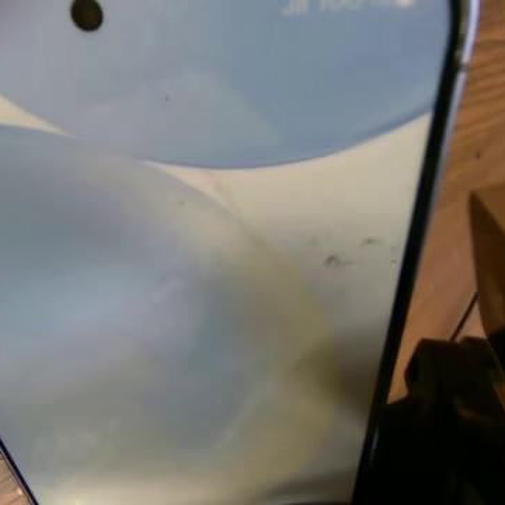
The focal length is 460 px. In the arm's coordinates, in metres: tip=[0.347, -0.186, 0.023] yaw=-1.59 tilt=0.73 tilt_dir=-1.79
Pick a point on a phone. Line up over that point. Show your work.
Phone: pixel (136, 170)
Spot straight below the gripper: (207, 414)
Gap right in the picture ~ -0.010 m
Gap up in the picture ~ 0.057 m
Picture right, in the arm's axes = (cos(yaw), sin(yaw)) = (cos(-1.59), sin(-1.59)) = (-0.019, -1.000)
Picture up, in the arm's axes = (-sin(yaw), cos(yaw)) = (1.000, -0.019)
Move = gap right * picture right + gap up * picture up = -0.010 * (-0.019, -1.000) + 0.057 * (1.000, -0.019) = (0.057, 0.009) m
Goal = tip + move = (0.347, -0.186) + (0.057, 0.009) = (0.404, -0.177) m
Distance to move = sqrt(0.057**2 + 0.009**2) = 0.058 m
Lined up to begin with (within 0.02 m)? 0.058 >= 0.02, so no
